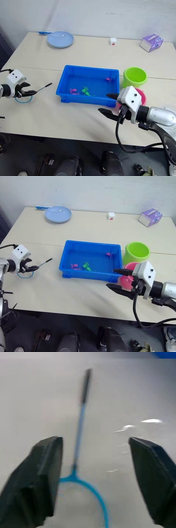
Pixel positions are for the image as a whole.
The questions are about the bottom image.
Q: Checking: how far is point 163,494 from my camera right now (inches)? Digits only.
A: 2.4
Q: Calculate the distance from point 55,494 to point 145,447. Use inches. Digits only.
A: 2.0
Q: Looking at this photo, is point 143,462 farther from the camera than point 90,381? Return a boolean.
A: False
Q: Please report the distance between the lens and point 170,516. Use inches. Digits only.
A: 2.4
